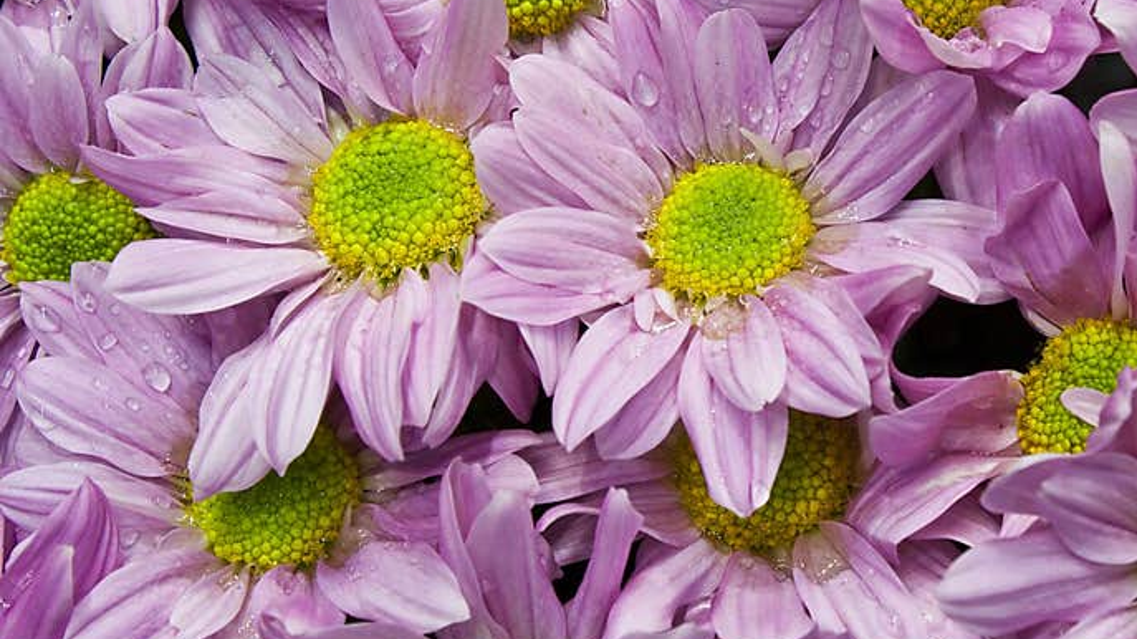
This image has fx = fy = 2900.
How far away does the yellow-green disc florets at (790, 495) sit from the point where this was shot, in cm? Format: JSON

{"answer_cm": 28.2}

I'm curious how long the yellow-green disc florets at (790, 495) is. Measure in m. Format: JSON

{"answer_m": 0.017}

